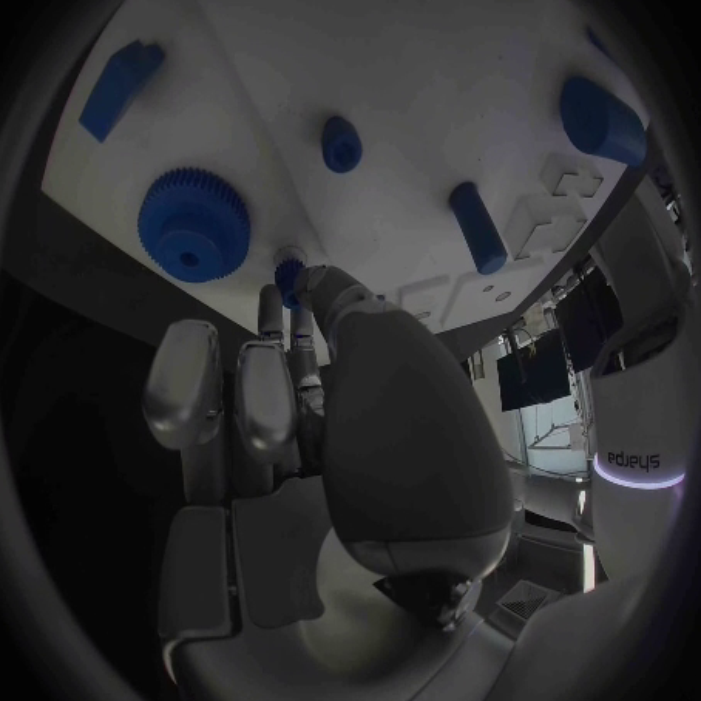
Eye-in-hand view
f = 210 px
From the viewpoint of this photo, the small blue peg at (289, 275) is 12.8 cm away.
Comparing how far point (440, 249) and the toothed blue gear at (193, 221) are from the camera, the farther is point (440, 249).
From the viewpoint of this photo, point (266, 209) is 9.5 cm away.
